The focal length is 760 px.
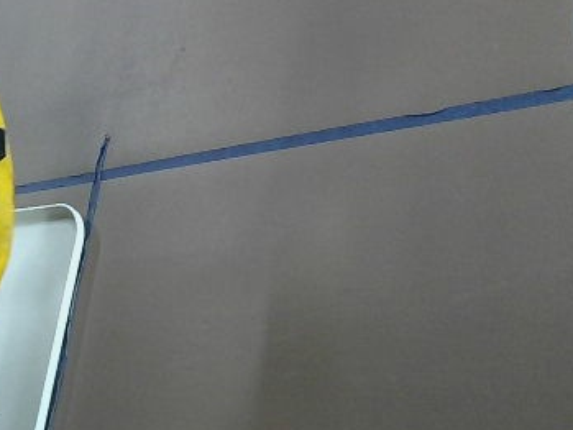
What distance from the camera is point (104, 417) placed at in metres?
0.564

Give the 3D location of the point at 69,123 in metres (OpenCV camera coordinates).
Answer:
(-0.207, -0.087, 0.709)

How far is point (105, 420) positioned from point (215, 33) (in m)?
0.328

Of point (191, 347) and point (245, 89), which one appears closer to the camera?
point (191, 347)

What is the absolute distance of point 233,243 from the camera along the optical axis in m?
0.555

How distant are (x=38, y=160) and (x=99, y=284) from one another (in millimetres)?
172

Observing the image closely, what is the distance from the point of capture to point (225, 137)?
59.6 centimetres

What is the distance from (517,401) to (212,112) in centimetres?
32.2

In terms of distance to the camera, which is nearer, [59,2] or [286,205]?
[286,205]

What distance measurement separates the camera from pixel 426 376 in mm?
448

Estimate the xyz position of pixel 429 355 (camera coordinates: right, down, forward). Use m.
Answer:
(0.082, 0.081, 0.452)

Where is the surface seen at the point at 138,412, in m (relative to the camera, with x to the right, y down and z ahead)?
(-0.108, 0.144, 0.548)

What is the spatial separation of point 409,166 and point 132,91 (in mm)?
291

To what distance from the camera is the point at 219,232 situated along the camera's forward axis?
567mm

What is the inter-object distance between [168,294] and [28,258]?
175 millimetres

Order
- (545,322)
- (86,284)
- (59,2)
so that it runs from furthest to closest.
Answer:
(59,2) > (86,284) > (545,322)

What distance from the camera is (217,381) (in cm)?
52.2

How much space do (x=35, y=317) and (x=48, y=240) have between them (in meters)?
0.070

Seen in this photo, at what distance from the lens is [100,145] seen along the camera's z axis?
67.2 cm

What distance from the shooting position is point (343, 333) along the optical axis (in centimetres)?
48.5

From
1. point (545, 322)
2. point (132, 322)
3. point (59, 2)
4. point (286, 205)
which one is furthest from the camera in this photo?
point (59, 2)

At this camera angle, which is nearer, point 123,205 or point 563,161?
point 563,161

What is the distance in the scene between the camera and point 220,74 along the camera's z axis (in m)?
0.623
